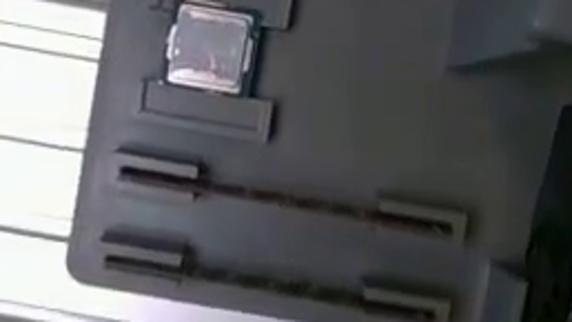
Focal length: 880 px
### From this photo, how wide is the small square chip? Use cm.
3.5 cm wide.

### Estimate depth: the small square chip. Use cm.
That's 35.3 cm.

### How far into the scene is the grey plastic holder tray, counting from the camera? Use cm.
I'd say 36.8 cm.

